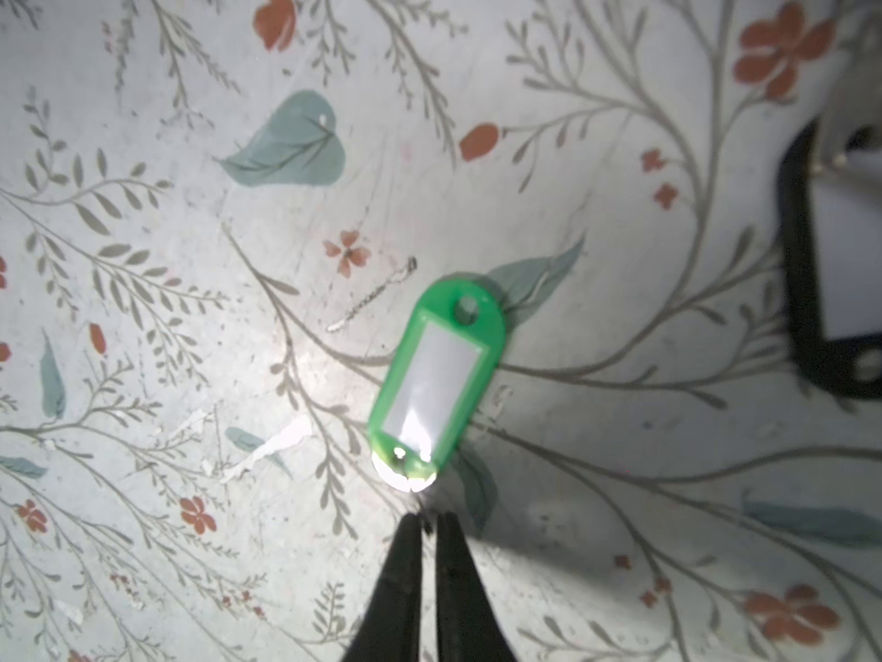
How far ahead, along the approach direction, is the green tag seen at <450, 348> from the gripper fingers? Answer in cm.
1.0 cm
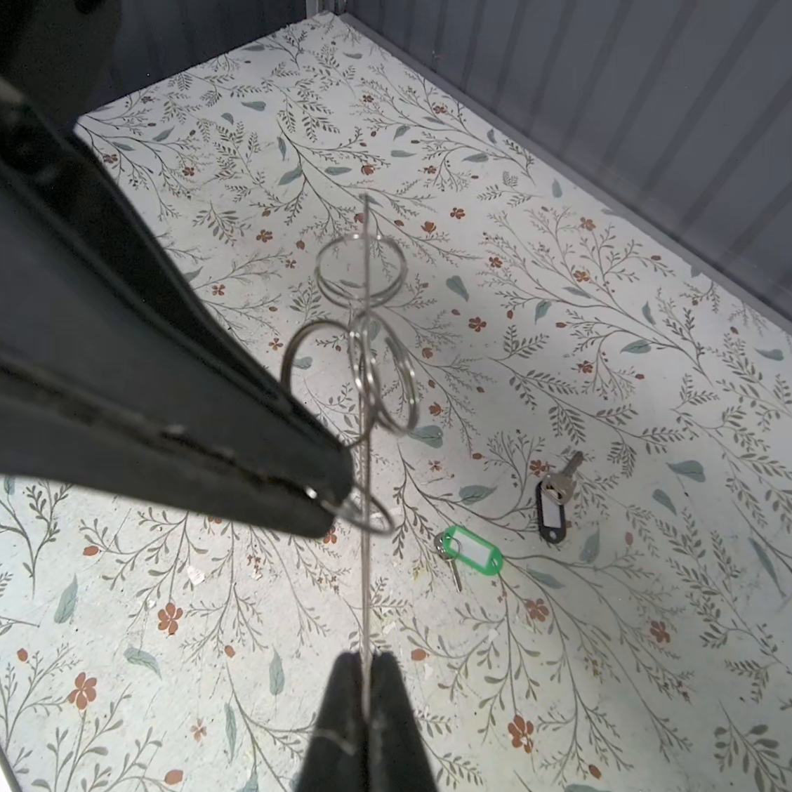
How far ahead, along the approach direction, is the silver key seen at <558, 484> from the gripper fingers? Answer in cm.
26.0 cm
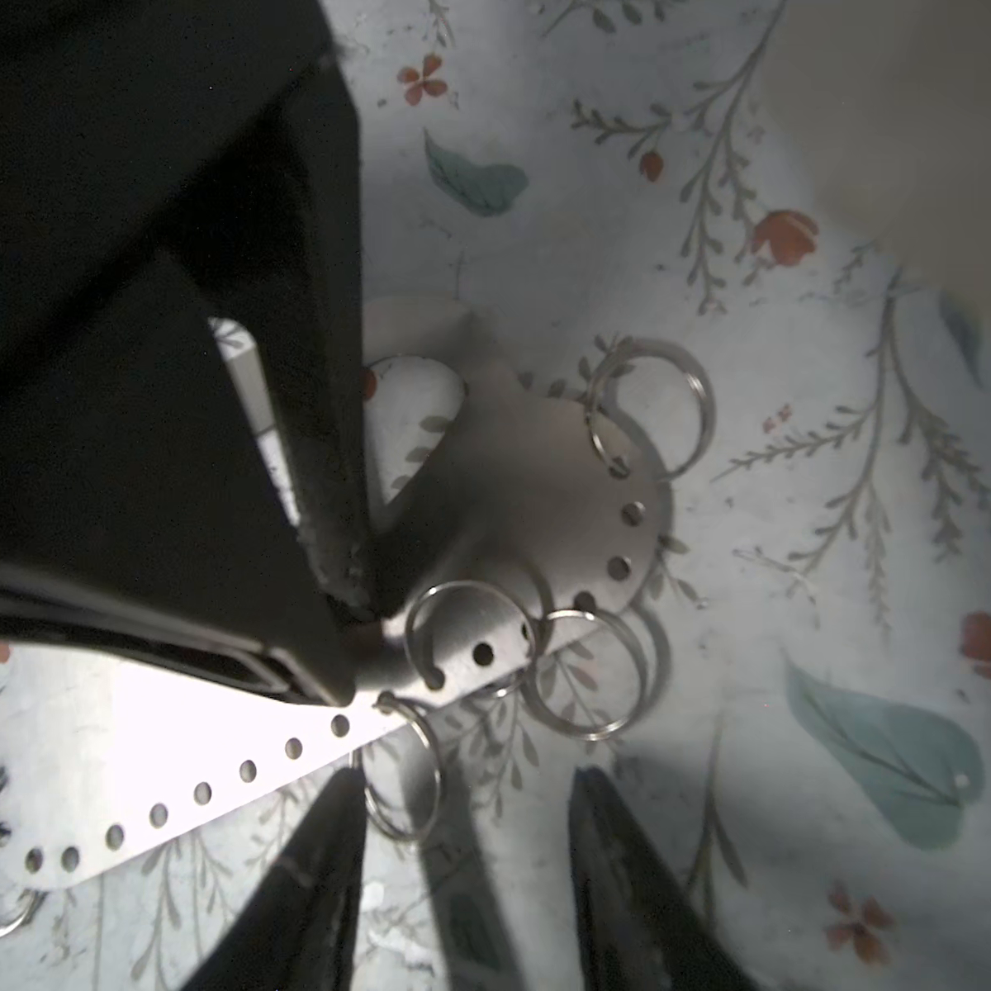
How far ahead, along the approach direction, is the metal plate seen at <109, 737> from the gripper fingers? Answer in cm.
2.2 cm
